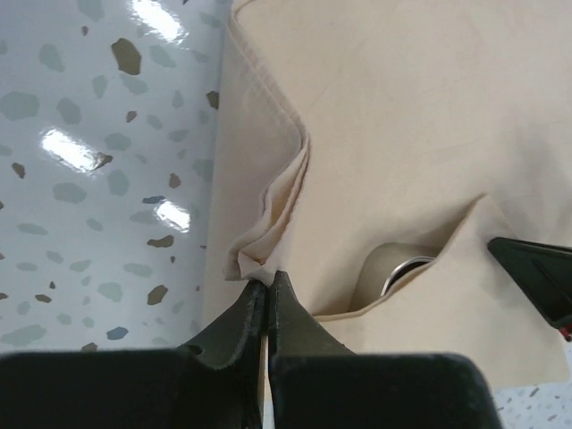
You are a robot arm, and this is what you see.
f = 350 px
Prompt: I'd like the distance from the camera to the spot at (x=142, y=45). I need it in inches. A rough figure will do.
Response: Close to 8 in.

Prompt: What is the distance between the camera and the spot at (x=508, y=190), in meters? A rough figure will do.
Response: That's 0.36 m.

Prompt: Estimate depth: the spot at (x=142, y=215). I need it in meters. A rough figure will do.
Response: It's about 0.25 m away.

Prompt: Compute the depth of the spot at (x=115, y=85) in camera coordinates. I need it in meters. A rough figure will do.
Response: Its depth is about 0.22 m.

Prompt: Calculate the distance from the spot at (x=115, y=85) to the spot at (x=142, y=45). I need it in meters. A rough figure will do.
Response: roughly 0.03 m

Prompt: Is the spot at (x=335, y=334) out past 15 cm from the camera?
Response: Yes.

